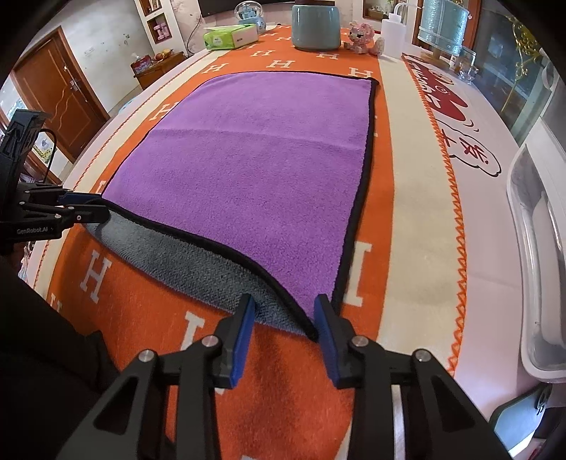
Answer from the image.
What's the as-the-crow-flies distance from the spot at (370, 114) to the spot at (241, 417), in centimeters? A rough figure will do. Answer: 31
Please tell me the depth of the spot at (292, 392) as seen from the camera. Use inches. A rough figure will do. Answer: 4
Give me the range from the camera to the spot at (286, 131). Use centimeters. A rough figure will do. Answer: 20
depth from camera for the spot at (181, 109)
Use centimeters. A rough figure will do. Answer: 25
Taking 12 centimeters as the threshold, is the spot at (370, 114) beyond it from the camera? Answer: yes
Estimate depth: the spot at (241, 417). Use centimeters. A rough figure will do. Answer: 11
